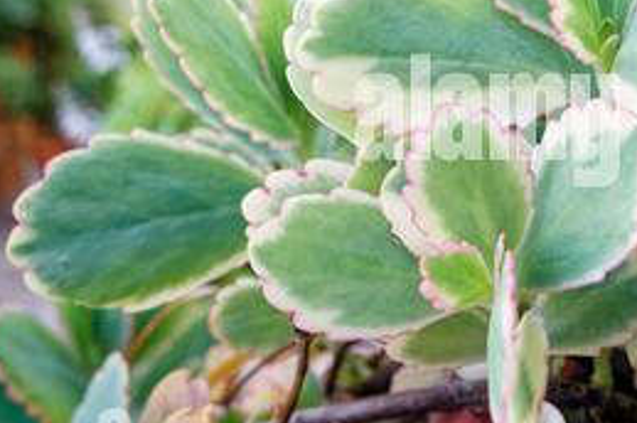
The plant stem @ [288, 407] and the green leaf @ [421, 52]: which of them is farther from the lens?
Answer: The plant stem is the more distant one.
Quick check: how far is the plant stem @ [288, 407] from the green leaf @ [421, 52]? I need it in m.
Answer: ~0.089 metres
